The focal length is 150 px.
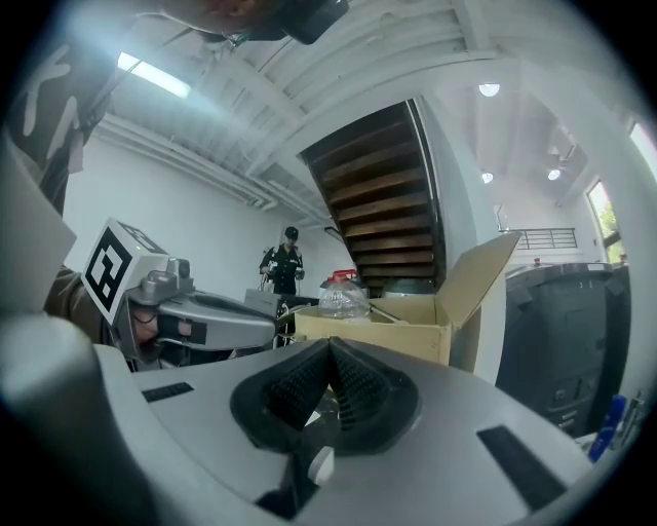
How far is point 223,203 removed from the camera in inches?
79.67

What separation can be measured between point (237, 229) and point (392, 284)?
2.31 metres

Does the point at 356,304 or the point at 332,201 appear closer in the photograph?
the point at 356,304

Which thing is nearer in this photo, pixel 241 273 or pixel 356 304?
pixel 356 304

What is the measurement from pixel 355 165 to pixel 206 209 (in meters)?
2.08

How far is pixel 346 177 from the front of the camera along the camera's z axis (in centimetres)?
168.0

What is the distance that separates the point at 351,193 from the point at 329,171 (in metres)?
0.40

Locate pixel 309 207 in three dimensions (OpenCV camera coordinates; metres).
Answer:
(-0.345, -0.931, 2.565)

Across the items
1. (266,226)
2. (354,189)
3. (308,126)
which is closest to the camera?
(308,126)

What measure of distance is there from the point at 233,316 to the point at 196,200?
2542mm

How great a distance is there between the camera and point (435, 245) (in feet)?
5.66

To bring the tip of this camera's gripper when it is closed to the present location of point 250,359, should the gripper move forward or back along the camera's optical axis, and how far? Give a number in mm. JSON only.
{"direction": "back", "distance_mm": 40}

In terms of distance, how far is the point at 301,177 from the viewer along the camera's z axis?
1.91 m

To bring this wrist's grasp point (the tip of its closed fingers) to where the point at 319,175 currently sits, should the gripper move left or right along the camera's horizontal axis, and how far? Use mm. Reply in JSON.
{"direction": "left", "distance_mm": 117}

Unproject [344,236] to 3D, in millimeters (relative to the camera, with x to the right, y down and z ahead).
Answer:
(216, -361, 2255)

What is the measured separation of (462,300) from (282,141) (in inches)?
75.03

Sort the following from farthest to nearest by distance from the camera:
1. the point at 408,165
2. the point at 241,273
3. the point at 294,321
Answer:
the point at 241,273 → the point at 408,165 → the point at 294,321

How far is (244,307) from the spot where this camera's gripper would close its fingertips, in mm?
105

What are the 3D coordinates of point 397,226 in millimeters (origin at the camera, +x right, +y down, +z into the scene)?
(854, -437, 1835)

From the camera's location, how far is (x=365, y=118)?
3.652 feet

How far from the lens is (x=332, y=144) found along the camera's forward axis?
55.62 inches

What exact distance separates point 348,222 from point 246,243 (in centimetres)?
163.5

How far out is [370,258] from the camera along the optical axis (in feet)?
7.79

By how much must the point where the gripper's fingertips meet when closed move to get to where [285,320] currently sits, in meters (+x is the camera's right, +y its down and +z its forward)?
(-0.192, 0.213, 0.560)

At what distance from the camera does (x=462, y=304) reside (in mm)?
319

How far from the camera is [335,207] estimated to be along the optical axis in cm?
205.7

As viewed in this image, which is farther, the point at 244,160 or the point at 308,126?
the point at 244,160
